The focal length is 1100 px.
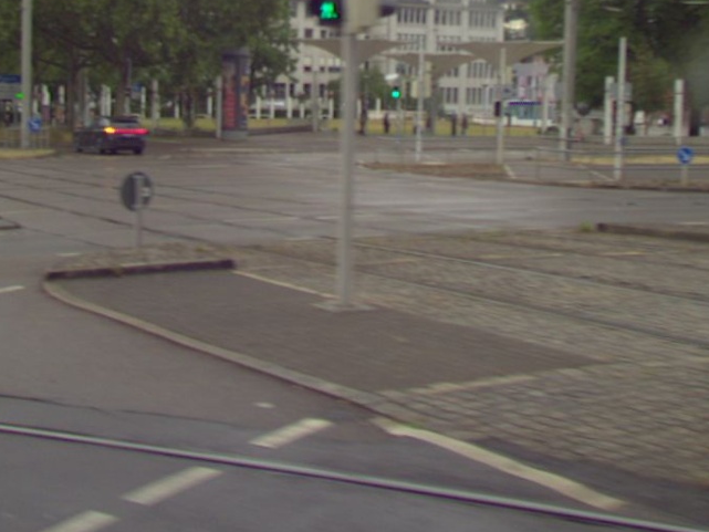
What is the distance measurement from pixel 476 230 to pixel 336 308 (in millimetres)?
8220

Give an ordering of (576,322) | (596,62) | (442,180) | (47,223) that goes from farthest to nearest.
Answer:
(596,62) → (442,180) → (47,223) → (576,322)

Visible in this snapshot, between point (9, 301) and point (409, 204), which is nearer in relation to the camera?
point (9, 301)

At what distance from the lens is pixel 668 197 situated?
26.8 m

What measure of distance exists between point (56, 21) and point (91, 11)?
210 centimetres

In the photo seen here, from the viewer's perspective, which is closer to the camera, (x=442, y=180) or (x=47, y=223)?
(x=47, y=223)

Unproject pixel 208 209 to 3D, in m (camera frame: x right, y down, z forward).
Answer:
(-2.66, -0.99, 19.85)

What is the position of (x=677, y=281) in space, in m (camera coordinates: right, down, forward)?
(2.92, 0.11, 10.50)

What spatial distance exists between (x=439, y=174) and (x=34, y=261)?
2460 cm

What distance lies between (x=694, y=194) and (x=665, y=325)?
68.1ft

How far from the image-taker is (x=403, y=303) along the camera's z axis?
30.0ft

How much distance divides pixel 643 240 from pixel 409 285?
5.53m

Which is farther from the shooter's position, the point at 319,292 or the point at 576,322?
the point at 319,292

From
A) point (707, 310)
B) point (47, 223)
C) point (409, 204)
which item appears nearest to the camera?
point (707, 310)

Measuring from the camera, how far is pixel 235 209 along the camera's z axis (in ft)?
66.2

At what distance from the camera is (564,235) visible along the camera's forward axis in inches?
619

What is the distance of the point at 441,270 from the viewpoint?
37.0ft

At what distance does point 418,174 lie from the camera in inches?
1419

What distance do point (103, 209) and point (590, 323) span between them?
13.1 metres

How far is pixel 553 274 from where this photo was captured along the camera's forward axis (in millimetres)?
11063

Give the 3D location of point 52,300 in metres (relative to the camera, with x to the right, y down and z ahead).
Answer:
(-2.56, 0.29, 9.23)

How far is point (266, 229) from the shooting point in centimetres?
1646

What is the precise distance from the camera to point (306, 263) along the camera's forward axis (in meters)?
11.9
